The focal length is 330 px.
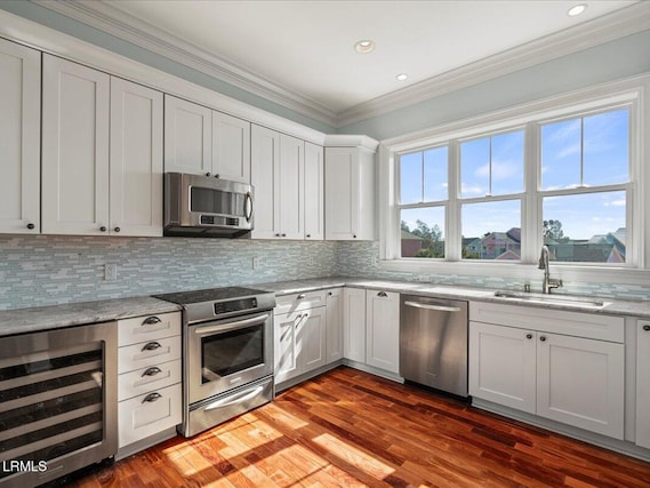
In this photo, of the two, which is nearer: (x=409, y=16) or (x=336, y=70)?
(x=409, y=16)

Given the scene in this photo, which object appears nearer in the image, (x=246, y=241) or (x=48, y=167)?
(x=48, y=167)

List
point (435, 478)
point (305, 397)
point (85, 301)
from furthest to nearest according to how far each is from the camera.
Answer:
point (305, 397) → point (85, 301) → point (435, 478)

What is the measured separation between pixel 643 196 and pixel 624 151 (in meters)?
0.43

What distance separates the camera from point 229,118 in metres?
2.79

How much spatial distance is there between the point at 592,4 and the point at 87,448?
431 centimetres

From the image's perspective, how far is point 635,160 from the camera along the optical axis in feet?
8.12

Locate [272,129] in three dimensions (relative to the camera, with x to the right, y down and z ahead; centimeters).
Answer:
(-51, -111, 316)

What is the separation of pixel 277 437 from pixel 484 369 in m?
1.68

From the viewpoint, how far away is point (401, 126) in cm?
378

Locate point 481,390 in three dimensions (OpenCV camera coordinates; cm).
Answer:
(125, 117, 263)

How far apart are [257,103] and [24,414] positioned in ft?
10.1

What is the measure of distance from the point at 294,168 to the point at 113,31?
178 cm

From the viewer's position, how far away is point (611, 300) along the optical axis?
8.16 ft

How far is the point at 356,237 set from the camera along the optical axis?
3763 millimetres

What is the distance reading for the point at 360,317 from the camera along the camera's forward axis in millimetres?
3403

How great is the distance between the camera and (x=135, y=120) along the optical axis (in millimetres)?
2238

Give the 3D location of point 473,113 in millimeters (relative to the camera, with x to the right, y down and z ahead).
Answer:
(1469, -1288, 3241)

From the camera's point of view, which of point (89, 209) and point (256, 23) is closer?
point (89, 209)

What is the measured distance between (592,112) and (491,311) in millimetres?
1847

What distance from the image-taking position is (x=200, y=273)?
2926 mm

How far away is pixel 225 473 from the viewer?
1.88 meters

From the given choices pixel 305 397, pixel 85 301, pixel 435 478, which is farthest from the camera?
pixel 305 397
